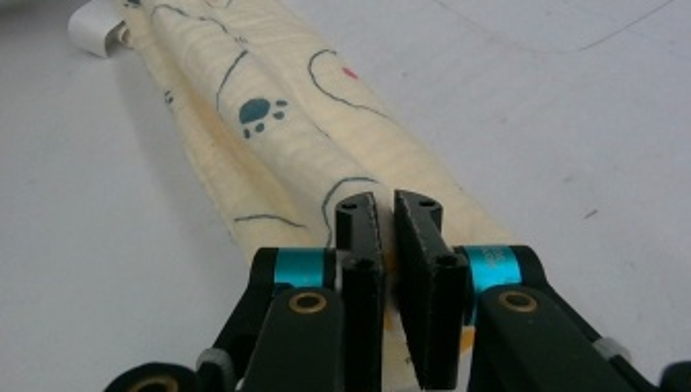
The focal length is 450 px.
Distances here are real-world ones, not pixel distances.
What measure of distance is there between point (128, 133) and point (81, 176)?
0.030m

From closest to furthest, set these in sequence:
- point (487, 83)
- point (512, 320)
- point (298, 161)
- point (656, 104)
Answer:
1. point (512, 320)
2. point (298, 161)
3. point (656, 104)
4. point (487, 83)

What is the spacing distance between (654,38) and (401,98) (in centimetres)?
10.1

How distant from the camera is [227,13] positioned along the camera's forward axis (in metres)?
0.236

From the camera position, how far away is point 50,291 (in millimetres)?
173

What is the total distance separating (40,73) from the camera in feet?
0.913

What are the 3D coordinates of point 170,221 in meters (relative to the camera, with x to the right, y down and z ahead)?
(-0.071, 0.011, 0.180)

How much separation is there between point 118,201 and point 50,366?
0.071 meters

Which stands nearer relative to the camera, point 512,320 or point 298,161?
point 512,320

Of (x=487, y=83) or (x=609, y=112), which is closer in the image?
(x=609, y=112)

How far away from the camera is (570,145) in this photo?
15.9 centimetres

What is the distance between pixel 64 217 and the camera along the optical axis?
0.643 feet

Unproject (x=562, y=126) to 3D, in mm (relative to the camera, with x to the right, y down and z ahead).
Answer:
(78, -25, 164)

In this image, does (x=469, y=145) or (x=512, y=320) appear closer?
(x=512, y=320)

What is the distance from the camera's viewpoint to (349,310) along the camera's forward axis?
7.6 centimetres

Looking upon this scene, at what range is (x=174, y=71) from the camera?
0.224 metres

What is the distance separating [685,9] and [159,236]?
0.755 ft

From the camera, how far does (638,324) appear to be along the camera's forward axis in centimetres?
12.0

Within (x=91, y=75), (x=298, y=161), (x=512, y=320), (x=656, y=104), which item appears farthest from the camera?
(x=91, y=75)

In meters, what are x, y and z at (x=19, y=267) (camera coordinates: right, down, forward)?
(-0.138, 0.030, 0.185)

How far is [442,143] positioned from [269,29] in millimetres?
110

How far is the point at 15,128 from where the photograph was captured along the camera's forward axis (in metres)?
0.248

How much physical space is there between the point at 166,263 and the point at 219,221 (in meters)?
0.025
